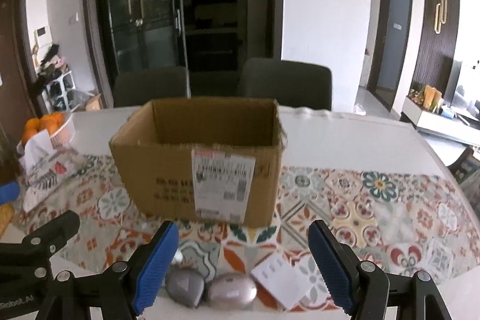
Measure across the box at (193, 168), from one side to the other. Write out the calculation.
Physical size: about 20.8 cm
Opposite edges: (189, 219), (201, 97)
Size in pixels = sqrt((201 - 189)^2 + (219 - 97)^2) = 123 px
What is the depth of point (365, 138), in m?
0.54
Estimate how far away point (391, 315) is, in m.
0.20
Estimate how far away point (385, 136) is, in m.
0.55
